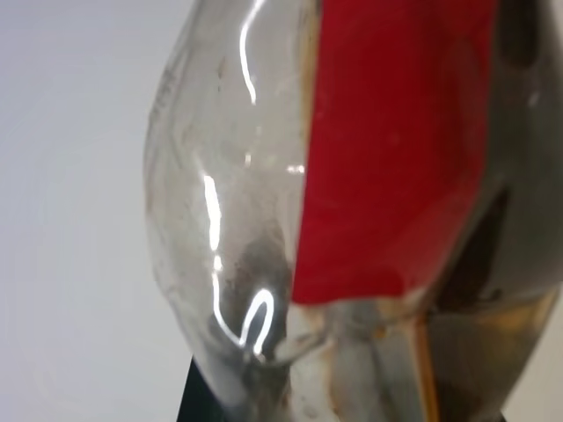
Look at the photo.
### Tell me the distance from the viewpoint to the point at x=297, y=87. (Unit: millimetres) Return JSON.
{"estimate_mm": 188}

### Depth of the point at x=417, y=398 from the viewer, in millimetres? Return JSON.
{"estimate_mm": 74}

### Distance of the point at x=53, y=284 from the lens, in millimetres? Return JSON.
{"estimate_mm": 371}

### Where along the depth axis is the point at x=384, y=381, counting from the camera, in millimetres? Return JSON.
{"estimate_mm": 76}

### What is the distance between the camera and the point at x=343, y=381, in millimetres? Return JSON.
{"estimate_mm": 75}

